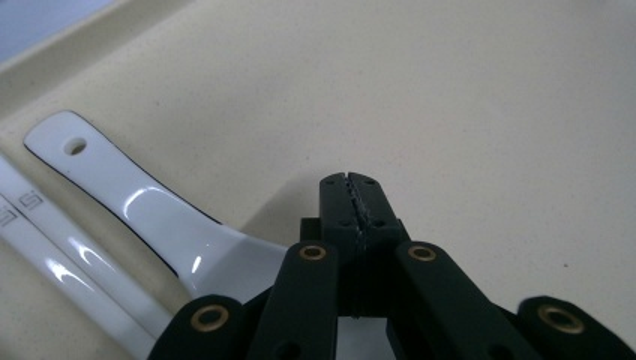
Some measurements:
depth from camera for pixel <395, 303>
(in centimeters) -> 7.3
depth from camera for pixel <483, 183>
(in centimeters) -> 14.8
depth from camera for pixel <66, 212>
(in centimeters) -> 10.4
depth from camera for the white ceramic spoon located at <137, 203>
(in centimeters) -> 11.0
depth from camera for pixel <296, 135>
(in centimeters) -> 13.4
depth from camera for pixel <119, 180>
(in centimeters) -> 11.1
